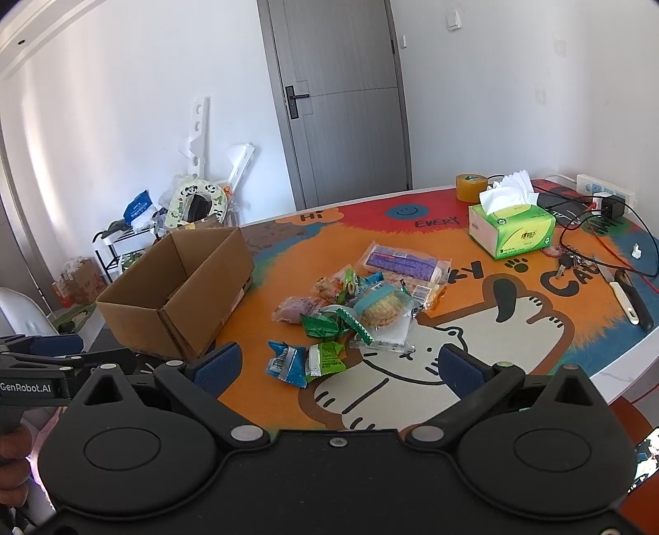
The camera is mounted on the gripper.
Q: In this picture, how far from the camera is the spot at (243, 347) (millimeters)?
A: 378 mm
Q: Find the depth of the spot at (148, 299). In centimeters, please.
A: 43.8 cm
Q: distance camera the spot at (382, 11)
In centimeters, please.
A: 153.1 cm
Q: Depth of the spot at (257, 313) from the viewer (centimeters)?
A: 43.7 cm
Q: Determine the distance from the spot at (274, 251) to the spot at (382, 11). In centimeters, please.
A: 202.4 cm
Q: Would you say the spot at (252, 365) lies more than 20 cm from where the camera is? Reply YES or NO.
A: YES
